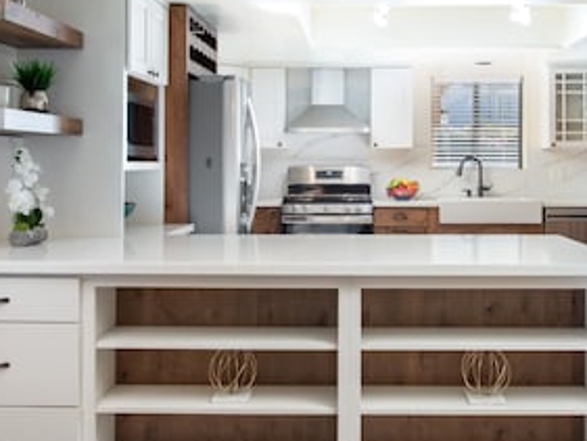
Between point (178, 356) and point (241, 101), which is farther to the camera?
point (241, 101)

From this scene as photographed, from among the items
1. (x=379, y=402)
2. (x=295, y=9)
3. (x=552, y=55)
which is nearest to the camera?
(x=379, y=402)

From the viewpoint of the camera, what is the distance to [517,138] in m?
6.81

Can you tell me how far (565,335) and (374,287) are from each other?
70cm

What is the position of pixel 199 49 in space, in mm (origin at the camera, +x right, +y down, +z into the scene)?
(-556, -1026, 4667)

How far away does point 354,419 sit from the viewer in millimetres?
2662

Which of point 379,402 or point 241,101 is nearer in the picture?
point 379,402

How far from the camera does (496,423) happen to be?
289cm

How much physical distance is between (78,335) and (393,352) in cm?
110

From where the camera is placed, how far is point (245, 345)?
2.67 m

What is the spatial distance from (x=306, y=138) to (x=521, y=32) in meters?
2.08

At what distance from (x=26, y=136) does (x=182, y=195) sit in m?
1.12

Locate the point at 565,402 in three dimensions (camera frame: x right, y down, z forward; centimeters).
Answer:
(93, 62, 268)

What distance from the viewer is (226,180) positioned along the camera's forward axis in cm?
447

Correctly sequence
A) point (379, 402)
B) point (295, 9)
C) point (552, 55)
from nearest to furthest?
point (379, 402) < point (295, 9) < point (552, 55)

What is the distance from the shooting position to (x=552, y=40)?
5.97 meters

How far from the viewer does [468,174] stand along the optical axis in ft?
22.5

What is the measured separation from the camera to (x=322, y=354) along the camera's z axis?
297cm

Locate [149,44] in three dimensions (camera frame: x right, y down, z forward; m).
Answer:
(-0.70, -0.86, 3.83)

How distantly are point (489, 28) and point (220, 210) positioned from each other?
9.55 ft

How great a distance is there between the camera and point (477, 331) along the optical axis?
110 inches

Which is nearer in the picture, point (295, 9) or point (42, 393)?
point (42, 393)

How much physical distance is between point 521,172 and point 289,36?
270cm
